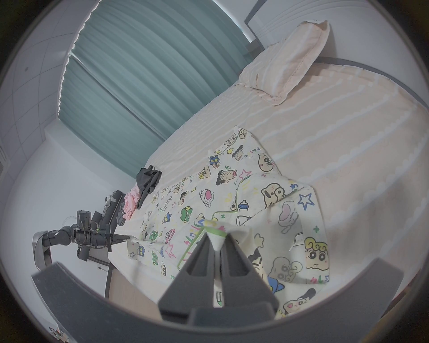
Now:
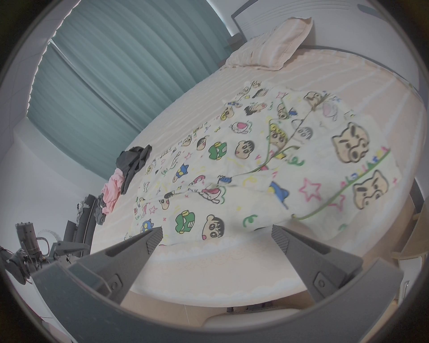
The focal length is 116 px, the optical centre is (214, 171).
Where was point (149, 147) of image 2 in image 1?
[160, 172]
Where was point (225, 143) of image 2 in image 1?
[191, 210]
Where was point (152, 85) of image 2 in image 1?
[173, 98]
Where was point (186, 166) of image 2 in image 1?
[170, 215]
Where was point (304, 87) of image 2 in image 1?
[290, 151]
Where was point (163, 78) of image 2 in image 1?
[183, 91]
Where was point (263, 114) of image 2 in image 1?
[228, 188]
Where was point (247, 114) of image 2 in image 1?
[216, 182]
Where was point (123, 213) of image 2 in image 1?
[135, 226]
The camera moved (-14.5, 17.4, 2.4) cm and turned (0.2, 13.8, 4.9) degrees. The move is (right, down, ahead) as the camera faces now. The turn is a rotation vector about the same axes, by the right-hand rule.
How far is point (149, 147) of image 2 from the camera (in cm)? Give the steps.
Same point in image 1: (160, 172)
Lens distortion: too large to triangulate
Estimated depth ≈ 55.5 cm
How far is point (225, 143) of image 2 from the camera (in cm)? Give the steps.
Same point in image 1: (191, 210)
Lens distortion: small
Without the rotation = (191, 210) rotated by (-0.2, -13.8, -4.9) degrees = (164, 217)
Disparity in y = 217 - 143 = 74 px
Pixels from centre = 217 - 171 = 46 px
Depth = (focal length * move down - pixels from centre * move ahead) / disparity = (116 * 17.4 - 46 * 2.4) / 74 = (2018.4 - 110.4) / 74 = 1908 / 74 = 25.8 cm
